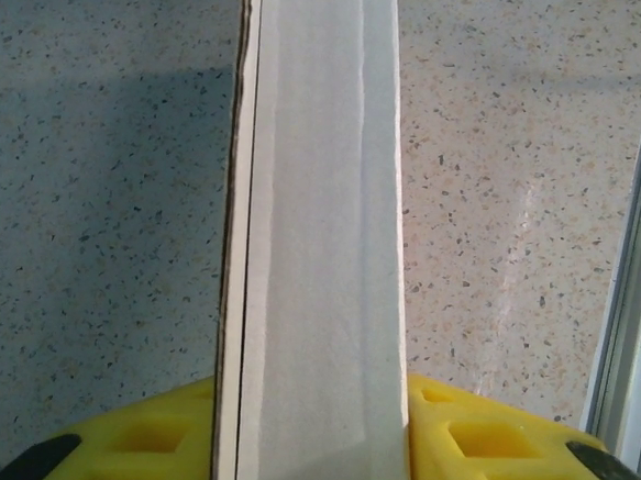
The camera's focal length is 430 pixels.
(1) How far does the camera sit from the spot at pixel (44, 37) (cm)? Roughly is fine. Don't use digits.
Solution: Twenty-three centimetres.
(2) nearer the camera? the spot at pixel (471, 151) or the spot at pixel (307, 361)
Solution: The spot at pixel (307, 361).
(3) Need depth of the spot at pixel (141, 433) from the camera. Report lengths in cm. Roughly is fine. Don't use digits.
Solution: Seven centimetres.
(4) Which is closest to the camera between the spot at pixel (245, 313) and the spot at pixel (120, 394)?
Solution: The spot at pixel (245, 313).
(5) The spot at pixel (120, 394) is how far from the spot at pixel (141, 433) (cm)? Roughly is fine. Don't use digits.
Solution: Fifteen centimetres.
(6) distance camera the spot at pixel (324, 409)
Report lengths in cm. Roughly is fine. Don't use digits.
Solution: Seven centimetres.
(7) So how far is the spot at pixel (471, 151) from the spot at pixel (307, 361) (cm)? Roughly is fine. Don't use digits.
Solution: Eighteen centimetres.
